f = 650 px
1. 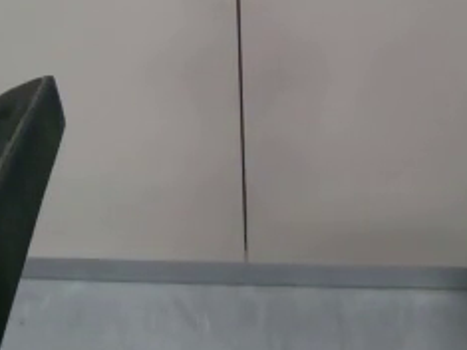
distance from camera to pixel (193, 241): 30.0 inches
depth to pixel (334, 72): 23.3 inches
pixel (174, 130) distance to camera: 25.5 inches
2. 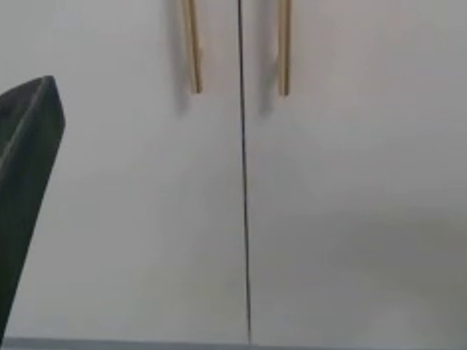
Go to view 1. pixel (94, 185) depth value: 27.8 inches
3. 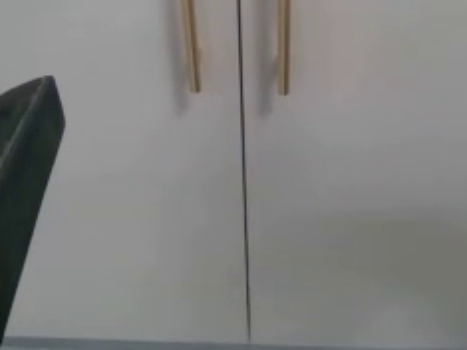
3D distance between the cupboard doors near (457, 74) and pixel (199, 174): 10.9 inches
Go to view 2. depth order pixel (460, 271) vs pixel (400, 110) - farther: pixel (460, 271)
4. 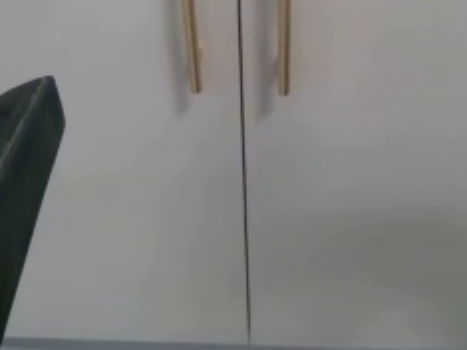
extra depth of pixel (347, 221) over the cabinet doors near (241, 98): 4.3 inches
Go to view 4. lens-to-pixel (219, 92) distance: 24.1 inches
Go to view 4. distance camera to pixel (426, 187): 26.7 inches
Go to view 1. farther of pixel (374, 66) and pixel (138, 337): pixel (138, 337)
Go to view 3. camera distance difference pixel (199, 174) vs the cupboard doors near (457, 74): 4.2 inches
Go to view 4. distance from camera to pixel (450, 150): 25.3 inches
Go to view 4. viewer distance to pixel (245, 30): 22.1 inches
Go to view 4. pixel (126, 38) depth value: 22.6 inches
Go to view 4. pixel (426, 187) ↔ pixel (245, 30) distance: 10.4 inches
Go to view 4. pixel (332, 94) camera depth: 23.7 inches
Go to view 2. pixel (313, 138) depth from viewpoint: 25.2 inches
